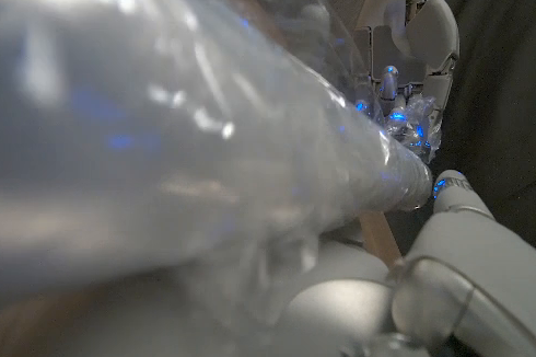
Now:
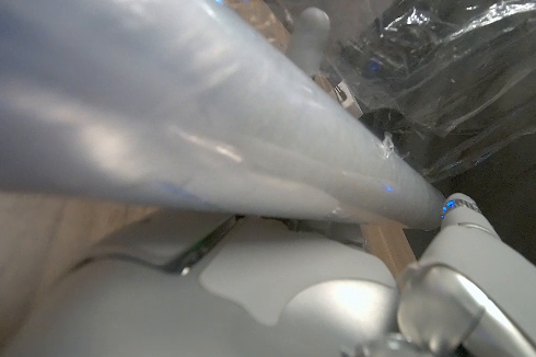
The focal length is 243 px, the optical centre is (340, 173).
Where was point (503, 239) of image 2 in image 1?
hidden
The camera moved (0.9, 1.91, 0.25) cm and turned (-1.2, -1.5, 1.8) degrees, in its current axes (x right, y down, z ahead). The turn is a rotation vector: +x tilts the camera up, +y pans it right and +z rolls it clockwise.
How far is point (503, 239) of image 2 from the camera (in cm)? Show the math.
In image 1: hidden, so can't triangulate
Depth ≈ 50.6 cm
